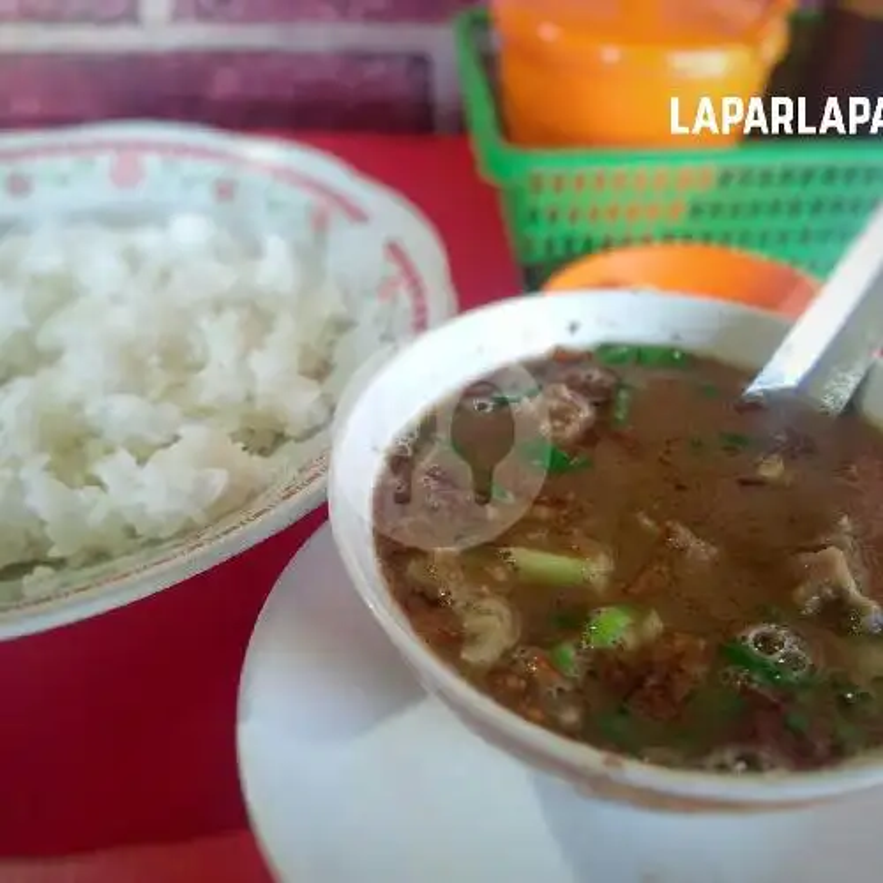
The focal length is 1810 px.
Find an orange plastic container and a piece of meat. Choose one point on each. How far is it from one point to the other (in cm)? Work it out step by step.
Orange plastic container: pixel (693, 276), depth ≈ 57.2 cm
Piece of meat: pixel (654, 673), depth ≈ 39.8 cm
Offset across the image ≈ 10.9 cm
Depth offset = 57.2 - 39.8 = 17.4 cm
Distance = √(offset across the image² + depth offset²) = √(10.9² + 17.4²) = 20.5 cm
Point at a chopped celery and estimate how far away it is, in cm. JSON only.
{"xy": [558, 567], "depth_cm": 42.1}
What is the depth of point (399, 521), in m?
0.427
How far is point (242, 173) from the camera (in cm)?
63.3
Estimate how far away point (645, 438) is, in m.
0.461
